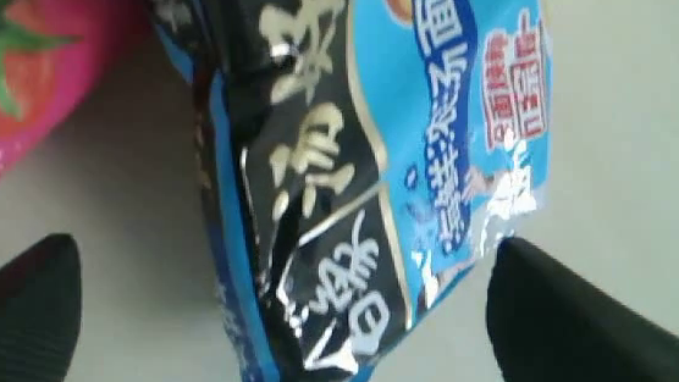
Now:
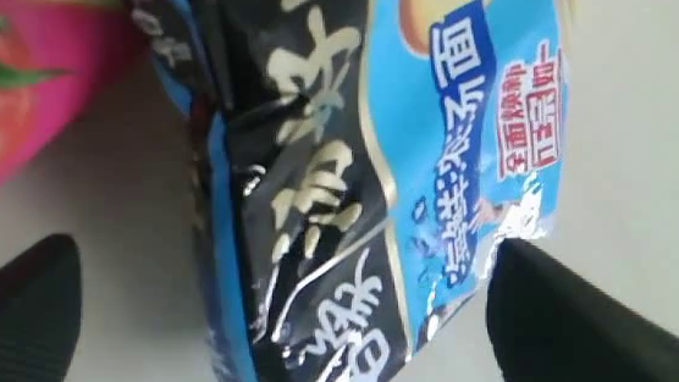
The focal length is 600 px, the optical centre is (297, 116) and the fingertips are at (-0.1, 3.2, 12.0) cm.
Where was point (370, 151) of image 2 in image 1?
[360, 114]
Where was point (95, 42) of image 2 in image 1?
[105, 11]
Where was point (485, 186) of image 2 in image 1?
[475, 156]
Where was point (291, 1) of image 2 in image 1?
out of view
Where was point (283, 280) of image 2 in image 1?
[284, 237]
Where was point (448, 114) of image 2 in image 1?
[433, 81]
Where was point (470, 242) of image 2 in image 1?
[464, 212]
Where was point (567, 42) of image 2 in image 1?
[547, 13]
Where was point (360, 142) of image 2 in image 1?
[350, 105]
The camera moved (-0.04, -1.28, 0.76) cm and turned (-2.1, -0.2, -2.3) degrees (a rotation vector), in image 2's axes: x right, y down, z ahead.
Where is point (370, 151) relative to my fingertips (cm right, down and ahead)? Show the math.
In image 1: (360, 114)
Lens distortion: small
With the camera's turn undone = (360, 114) rotated by (2.1, 0.2, 2.3) degrees = (363, 95)
Disparity in y = 95 - 151 = -56 px
Pixels from centre = 95 - 116 = -21 px
Depth = (focal length * move down - pixels from centre * move ahead) / disparity = (600 * (-1.28) - (-21) * 0.76) / (-56) = (-768 - (-15.96)) / (-56) = -752.04 / (-56) = 13.4 cm
Right of the camera = (x - centre x) * depth / focal length = (370 - 297) * 13.4 / 600 = 1.6 cm
Down from the camera = (y - centre y) * depth / focal length = (151 - 116) * 13.4 / 600 = 0.8 cm
From the fingertips = (right, down, depth) - fingertips = (1.6, 0.8, 13.4) - (-0.1, 3.2, 12.0) = (1.7, -2.4, 1.4) cm
Would closing now pinch that exact spot? no
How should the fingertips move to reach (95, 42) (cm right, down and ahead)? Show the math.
In image 1: (105, 11)
Lens distortion: small
With the camera's turn undone = (105, 11) rotated by (2.1, 0.2, 2.3) degrees = (111, -19)
Disparity in y = -19 - 42 = -61 px
Pixels from centre = -19 - 116 = -135 px
Depth = (focal length * move down - pixels from centre * move ahead) / disparity = (600 * (-1.28) - (-135) * 0.76) / (-61) = (-768 - (-102.6)) / (-61) = -665.4 / (-61) = 10.9 cm
Right of the camera = (x - centre x) * depth / focal length = (95 - 297) * 10.9 / 600 = -3.7 cm
Down from the camera = (y - centre y) * depth / focal length = (42 - 116) * 10.9 / 600 = -1.3 cm
From the fingertips = (right, down, depth) - fingertips = (-3.7, -1.3, 10.9) - (-0.1, 3.2, 12.0) = (-3.6, -4.5, -1.1) cm
Would closing now pinch that exact spot? no
